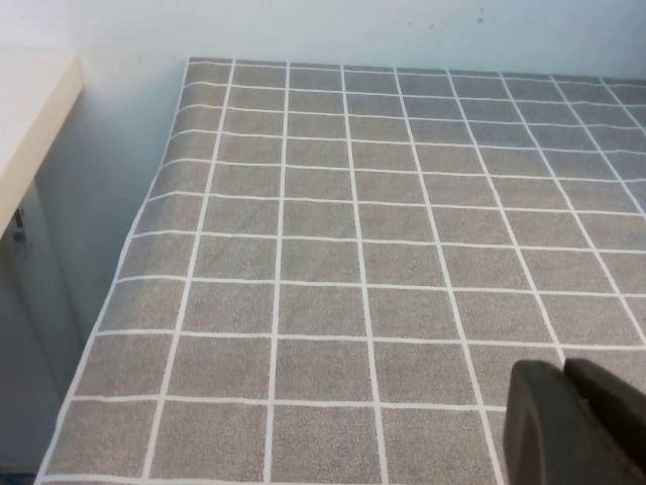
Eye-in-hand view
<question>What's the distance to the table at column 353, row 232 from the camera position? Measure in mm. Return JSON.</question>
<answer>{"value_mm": 395}</answer>
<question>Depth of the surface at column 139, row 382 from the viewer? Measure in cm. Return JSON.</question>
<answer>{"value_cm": 29.5}</answer>
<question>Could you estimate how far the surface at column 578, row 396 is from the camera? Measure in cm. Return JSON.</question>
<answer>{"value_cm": 9.4}</answer>
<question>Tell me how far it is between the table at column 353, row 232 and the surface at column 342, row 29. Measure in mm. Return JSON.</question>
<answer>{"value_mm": 254}</answer>
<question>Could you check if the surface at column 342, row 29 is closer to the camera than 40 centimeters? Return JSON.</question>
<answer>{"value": false}</answer>
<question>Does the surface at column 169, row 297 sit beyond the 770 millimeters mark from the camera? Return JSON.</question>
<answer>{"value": false}</answer>
